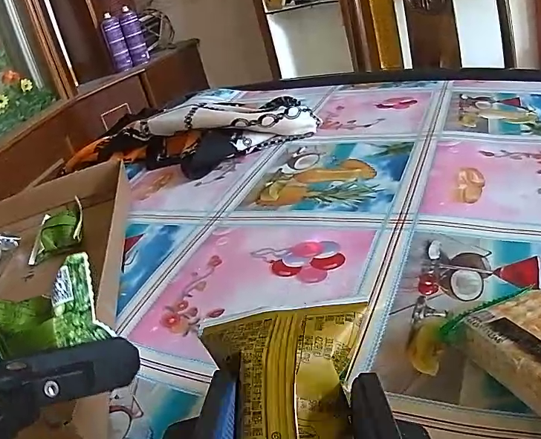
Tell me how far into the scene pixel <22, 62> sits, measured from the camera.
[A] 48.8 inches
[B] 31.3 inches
A

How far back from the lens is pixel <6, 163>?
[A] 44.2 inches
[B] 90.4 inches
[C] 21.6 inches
A

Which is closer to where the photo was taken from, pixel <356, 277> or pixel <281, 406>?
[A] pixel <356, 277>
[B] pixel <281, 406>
B

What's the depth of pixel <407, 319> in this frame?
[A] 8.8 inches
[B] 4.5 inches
A

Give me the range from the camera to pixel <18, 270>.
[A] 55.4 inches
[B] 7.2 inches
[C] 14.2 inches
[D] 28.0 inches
C

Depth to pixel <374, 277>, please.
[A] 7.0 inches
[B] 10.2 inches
B

